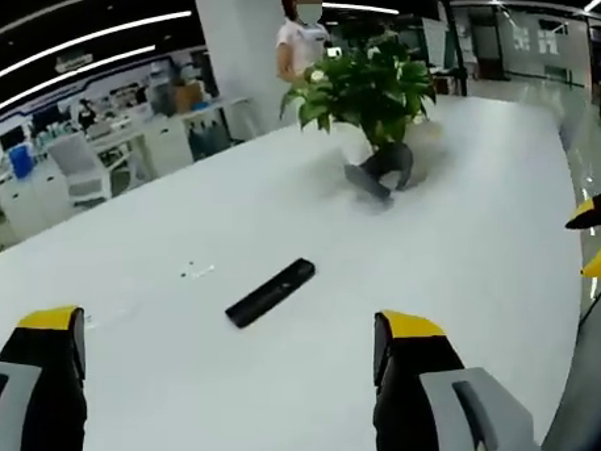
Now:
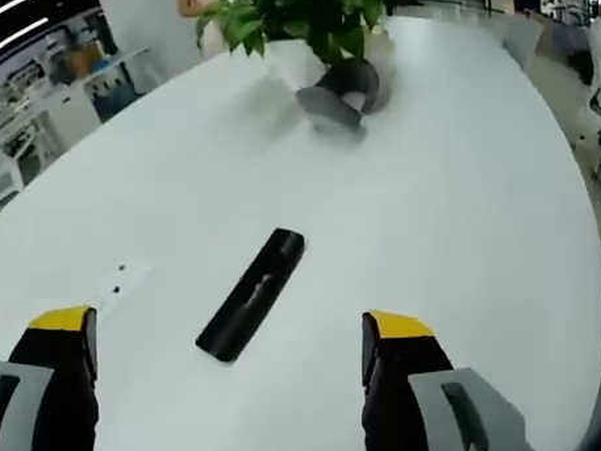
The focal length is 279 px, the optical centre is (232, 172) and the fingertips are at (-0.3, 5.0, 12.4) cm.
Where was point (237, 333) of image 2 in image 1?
[257, 310]
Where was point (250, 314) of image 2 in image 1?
[268, 302]
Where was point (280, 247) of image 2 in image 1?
[299, 270]
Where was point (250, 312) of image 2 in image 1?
[268, 301]
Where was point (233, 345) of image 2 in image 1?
[251, 317]
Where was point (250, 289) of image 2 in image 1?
[272, 288]
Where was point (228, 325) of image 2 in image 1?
[253, 305]
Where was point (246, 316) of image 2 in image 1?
[265, 302]
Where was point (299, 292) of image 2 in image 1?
[302, 298]
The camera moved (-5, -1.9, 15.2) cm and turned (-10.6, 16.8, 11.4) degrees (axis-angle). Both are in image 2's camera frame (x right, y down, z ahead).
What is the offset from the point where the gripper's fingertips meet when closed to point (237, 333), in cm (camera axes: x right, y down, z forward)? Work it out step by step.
Same point in image 1: (257, 310)
Lens distortion: significant, but it mostly cancels in the depth
Without the rotation = (257, 310) rotated by (10.6, -16.8, -11.4) degrees = (196, 252)
Shift in y = 252 - 333 = -81 px
Pixels from centre = 252 - 172 = 80 px
Depth = (focal length × move down - pixels from centre × move ahead) / shift = (279 × (-1.9) - 80 × 15.2) / (-81) = (-530.1 - 1216) / (-81) = -1746.1 / (-81) = 21.6 cm
Right of the camera ≈ 0.4 cm
Down from the camera ≈ 14.1 cm
Offset = (right, down, depth) - fingertips = (0.4, 14.1, 21.6) - (-0.3, 5.0, 12.4) = (0.7, 9.1, 9.2) cm
Between the fingers? no
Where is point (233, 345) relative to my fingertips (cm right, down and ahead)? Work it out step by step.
Same point in image 1: (251, 317)
Lens distortion: significant, but it mostly cancels in the depth
Without the rotation = (251, 317) rotated by (10.6, -16.8, -11.4) degrees = (192, 259)
Shift in y = 259 - 345 = -86 px
Pixels from centre = 259 - 172 = 87 px
Depth = (focal length × move down - pixels from centre × move ahead) / shift = (279 × (-1.9) - 87 × 15.2) / (-86) = (-530.1 - 1322.4) / (-86) = -1852.5 / (-86) = 21.5 cm
Right of the camera ≈ 0.1 cm
Down from the camera ≈ 15.4 cm
Offset = (right, down, depth) - fingertips = (0.1, 15.4, 21.5) - (-0.3, 5.0, 12.4) = (0.4, 10.4, 9.1) cm
Between the fingers? no
